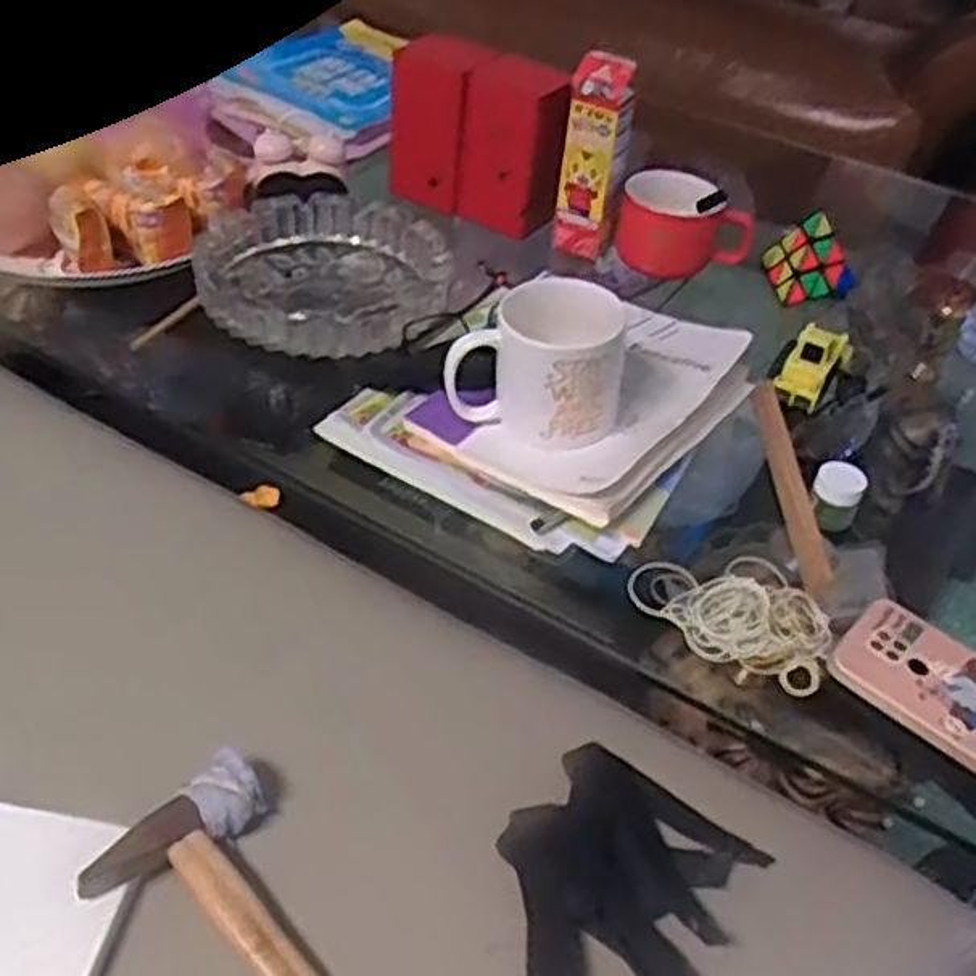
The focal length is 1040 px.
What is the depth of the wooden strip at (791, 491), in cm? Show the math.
Edges: (757, 385), (824, 597)
Real size ≈ 17.5 cm
Size in pixels = √((824 − 757)² + (597 − 385)²) = 222 px
Depth = focal length × real size / size in pixels = 1040 × 17.5 / 222 = 82.0 cm
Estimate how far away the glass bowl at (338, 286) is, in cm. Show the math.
Edges: (193, 276), (453, 276)
Real size ≈ 23.4 cm
Size in pixels = 453 − 193 = 260 px
Depth = focal length × real size / size in pixels = 1040 × 23.4 / 260 = 93.6 cm
